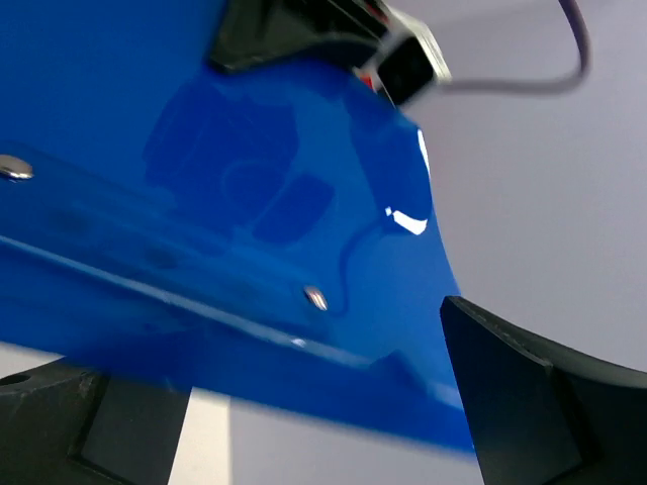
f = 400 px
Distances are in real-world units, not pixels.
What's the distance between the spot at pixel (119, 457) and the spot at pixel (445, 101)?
distance from the spot at pixel (119, 457) to the spot at pixel (445, 101) is roughly 77.9 centimeters
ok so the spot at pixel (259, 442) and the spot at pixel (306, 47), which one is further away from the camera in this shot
Comparing how far the spot at pixel (259, 442) and the spot at pixel (306, 47) are from the camera, the farther is the spot at pixel (259, 442).
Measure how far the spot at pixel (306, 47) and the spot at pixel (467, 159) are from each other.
The estimated distance from the spot at pixel (467, 159) to the spot at pixel (306, 47) is 55.1 centimeters.
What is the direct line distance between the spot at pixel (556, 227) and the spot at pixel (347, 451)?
A straight line from the spot at pixel (556, 227) to the spot at pixel (347, 451) would be 50.9 centimeters long.
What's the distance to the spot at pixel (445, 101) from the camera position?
In camera coordinates, the spot at pixel (445, 101) has a depth of 74.7 centimeters.
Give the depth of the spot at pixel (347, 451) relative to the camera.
In this image, the depth of the spot at pixel (347, 451) is roughly 66.9 centimeters.
